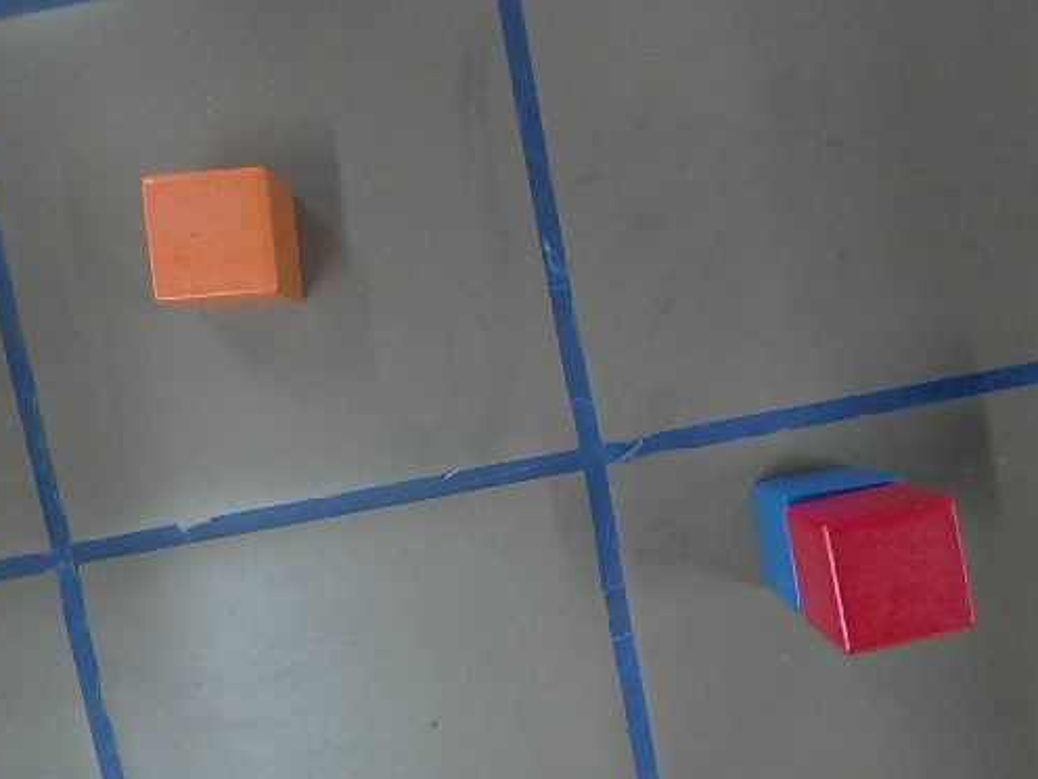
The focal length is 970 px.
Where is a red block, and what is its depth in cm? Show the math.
Position in the image: (882, 572)
Endpoints: (800, 582), (963, 552)
Size in pixels = √((963 − 800)² + (582 − 552)²) = 166 px
Real size ≈ 5.9 cm
Depth = focal length × real size / size in pixels = 970 × 5.9 / 166 = 34.5 cm
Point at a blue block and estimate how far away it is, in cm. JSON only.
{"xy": [775, 497], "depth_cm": 40.7}
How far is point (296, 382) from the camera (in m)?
0.436
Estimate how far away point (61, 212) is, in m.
0.427
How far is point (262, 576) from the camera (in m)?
0.447
